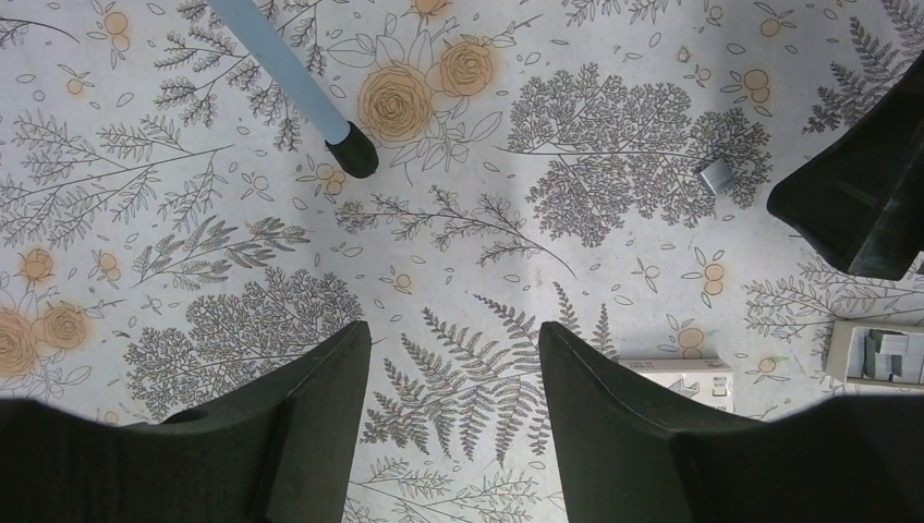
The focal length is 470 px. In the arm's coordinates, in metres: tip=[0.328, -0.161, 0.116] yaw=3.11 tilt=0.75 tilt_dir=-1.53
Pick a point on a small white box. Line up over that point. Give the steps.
Small white box: pixel (697, 378)
Going straight down, the gripper lands at: (473, 276)
Error right in the picture ≈ 0.114 m
Error up in the picture ≈ -0.048 m
Picture right, in the arm's axes = (cos(yaw), sin(yaw)) = (cos(3.11), sin(3.11)) = (-1.000, 0.032)
Picture up, in the arm's axes = (-sin(yaw), cos(yaw)) = (-0.032, -1.000)
Move = error right × picture right + error up × picture up = 0.114 × (-1.000, 0.032) + (-0.048) × (-0.032, -1.000) = (-0.112, 0.052) m
New position = tip + move = (0.328, -0.161) + (-0.112, 0.052) = (0.216, -0.109) m
Distance to move = √((-0.112)² + 0.052²) = 0.123 m
Lined up already (within 0.02 m)? 0.123 ≥ 0.02, so no
